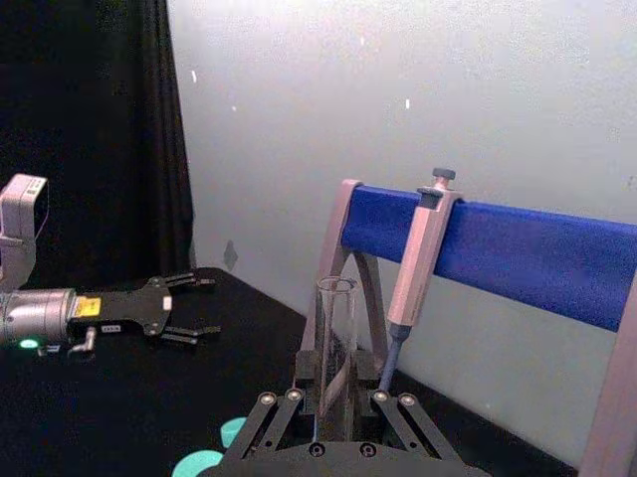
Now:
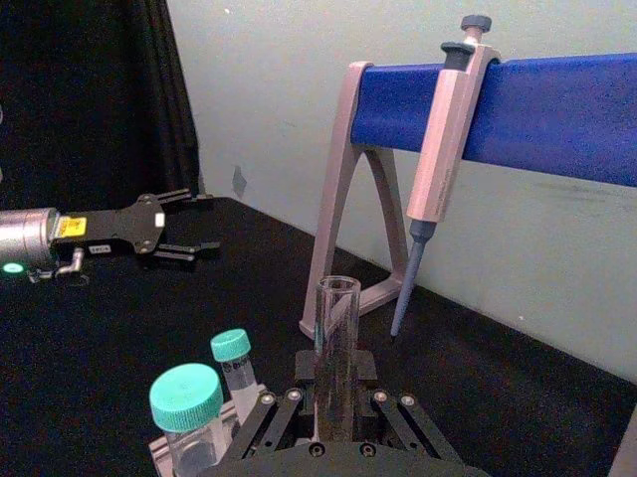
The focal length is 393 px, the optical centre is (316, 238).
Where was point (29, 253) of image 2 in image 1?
[47, 331]
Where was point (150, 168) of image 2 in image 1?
[145, 236]
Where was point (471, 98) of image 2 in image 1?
[440, 230]
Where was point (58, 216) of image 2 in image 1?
[75, 296]
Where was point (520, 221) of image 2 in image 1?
[484, 319]
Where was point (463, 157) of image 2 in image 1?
[434, 273]
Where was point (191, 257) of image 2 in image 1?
[194, 341]
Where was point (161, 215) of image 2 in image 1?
[169, 298]
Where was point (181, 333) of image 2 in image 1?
[173, 409]
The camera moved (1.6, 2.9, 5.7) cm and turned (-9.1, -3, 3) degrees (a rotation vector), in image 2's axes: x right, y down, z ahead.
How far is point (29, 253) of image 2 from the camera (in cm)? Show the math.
Same point in image 1: (47, 331)
Lens distortion: small
Corrected for the turn = (47, 331) rotated by (9.1, 3, -3) degrees = (86, 278)
Parallax in x = 86 - 29 = 57 px
Pixels from centre = 86 - 316 = -230 px
Depth = (focal length * move right - pixels from centre * move ahead) / parallax = (393 * 1.6 - (-230) * 5.7) / 57 = (628.8 - (-1311)) / 57 = 1939.8 / 57 = 34.0 cm
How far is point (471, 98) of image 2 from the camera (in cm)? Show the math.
Same point in image 1: (440, 230)
Lens distortion: small
Corrected for the turn = (440, 230) rotated by (9.1, 3, -3) degrees = (463, 159)
Parallax in y = 159 - 98 = 61 px
Pixels from centre = 159 - 238 = -79 px
Depth = (focal length * move down - pixels from centre * move ahead) / parallax = (393 * 2.9 - (-79) * 5.7) / 61 = (1139.7 - (-450.3)) / 61 = 1590 / 61 = 26.1 cm
